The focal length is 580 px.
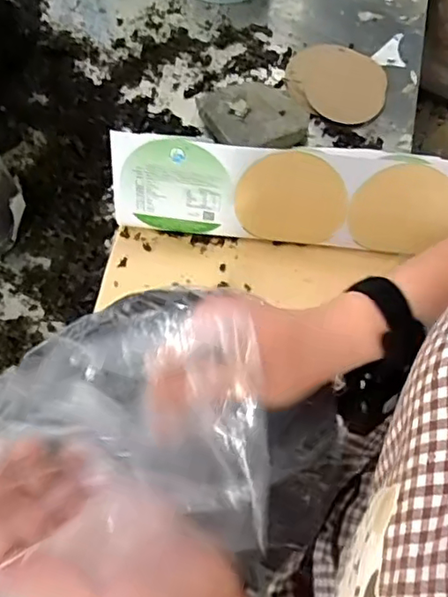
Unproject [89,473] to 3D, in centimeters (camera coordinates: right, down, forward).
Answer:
(-7.0, 9.1, 33.1)

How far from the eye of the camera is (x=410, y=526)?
237 mm

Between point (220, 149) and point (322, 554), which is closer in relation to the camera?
point (322, 554)

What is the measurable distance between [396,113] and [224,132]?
0.312m

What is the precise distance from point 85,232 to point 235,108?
303mm

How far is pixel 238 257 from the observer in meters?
0.817

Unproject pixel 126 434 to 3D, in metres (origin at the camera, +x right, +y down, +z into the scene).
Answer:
(-0.056, 0.077, 0.359)

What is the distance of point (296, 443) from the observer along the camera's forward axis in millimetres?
386

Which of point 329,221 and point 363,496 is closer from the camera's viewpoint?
point 363,496

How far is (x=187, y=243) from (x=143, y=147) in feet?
0.525

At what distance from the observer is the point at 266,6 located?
1051 mm

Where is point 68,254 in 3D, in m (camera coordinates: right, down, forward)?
(-0.220, -0.067, 0.843)

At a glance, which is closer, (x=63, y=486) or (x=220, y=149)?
(x=63, y=486)

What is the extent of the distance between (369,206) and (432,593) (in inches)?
23.11

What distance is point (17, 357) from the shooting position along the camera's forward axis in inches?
31.33

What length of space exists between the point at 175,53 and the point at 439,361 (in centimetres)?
89.8

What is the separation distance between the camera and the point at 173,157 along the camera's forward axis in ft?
2.448

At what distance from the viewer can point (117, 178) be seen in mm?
782

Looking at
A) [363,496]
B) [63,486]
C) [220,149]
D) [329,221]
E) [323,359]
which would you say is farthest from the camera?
[329,221]

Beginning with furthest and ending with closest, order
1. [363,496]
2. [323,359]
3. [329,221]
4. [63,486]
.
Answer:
1. [329,221]
2. [363,496]
3. [323,359]
4. [63,486]

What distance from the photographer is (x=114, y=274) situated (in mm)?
810

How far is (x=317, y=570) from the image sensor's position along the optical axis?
44.8cm

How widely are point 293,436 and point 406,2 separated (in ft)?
3.215
